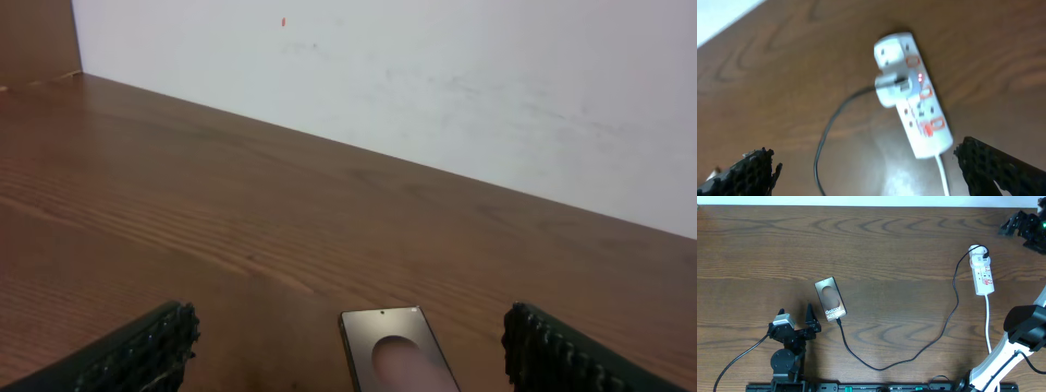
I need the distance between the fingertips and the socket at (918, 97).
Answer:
9.2 inches
